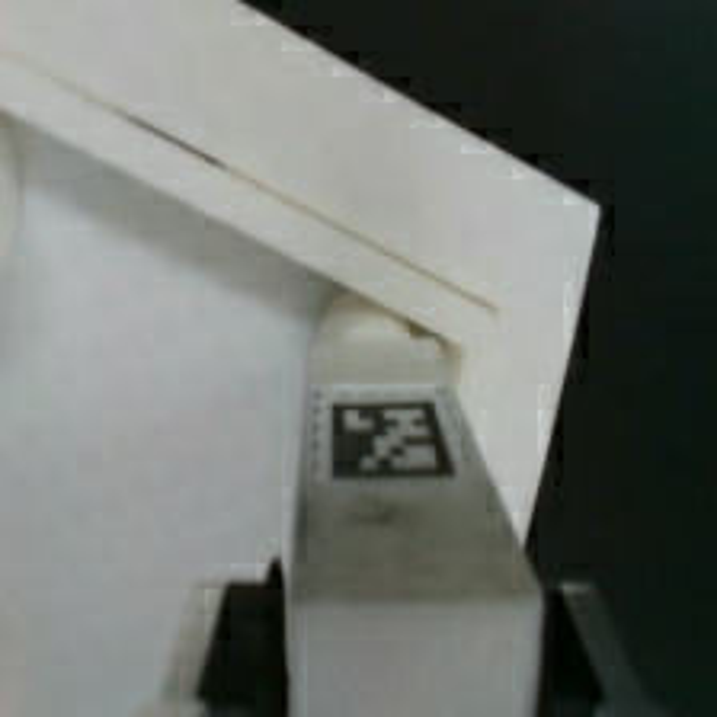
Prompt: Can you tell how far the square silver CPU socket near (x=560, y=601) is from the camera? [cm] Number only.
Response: No square silver CPU socket visible

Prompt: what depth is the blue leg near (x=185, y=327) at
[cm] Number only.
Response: Not visible

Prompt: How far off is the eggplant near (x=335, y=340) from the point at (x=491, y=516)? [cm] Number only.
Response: Not in the image

